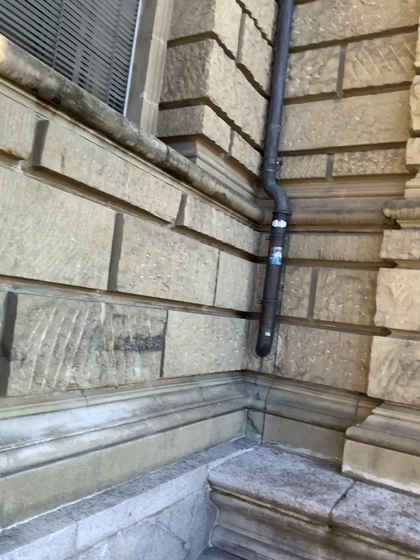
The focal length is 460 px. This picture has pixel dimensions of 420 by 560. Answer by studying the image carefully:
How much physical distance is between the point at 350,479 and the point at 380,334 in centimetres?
105

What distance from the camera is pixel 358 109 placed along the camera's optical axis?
13.1 feet

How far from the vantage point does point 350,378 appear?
3.63 meters

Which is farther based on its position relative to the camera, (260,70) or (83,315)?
(260,70)

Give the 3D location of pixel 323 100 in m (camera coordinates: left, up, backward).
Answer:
(-1.03, 1.56, -4.17)

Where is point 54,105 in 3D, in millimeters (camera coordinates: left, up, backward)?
(721, 788, -2160)

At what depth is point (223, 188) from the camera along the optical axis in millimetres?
3615

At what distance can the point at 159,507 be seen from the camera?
2.57 meters

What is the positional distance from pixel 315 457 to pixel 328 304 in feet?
3.93

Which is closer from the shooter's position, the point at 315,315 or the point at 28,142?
the point at 28,142

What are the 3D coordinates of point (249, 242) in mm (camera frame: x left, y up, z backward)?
(-344, 266, -3963)

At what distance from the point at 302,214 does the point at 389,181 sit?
0.75m

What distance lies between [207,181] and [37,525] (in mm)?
2333

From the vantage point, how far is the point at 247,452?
3.44 metres

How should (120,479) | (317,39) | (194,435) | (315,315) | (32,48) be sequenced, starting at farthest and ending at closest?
(317,39) > (315,315) > (194,435) > (32,48) > (120,479)

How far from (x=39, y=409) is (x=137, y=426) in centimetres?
62

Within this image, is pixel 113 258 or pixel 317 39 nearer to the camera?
pixel 113 258

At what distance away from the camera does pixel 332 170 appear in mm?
4035

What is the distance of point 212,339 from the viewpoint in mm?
3498

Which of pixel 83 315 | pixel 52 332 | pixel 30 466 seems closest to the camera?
pixel 30 466

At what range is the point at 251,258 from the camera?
4000 millimetres

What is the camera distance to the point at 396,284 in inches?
136

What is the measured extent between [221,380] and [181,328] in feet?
2.59
